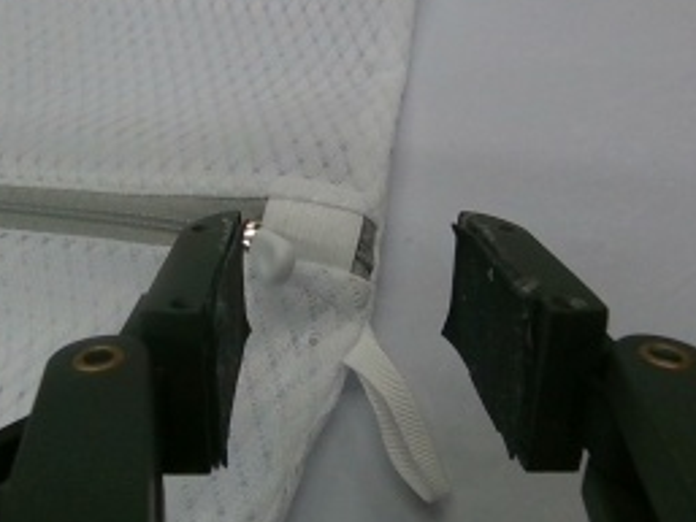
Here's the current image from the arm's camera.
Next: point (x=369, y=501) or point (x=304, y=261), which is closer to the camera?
point (x=369, y=501)
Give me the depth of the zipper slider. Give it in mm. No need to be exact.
141
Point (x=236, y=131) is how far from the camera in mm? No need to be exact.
177
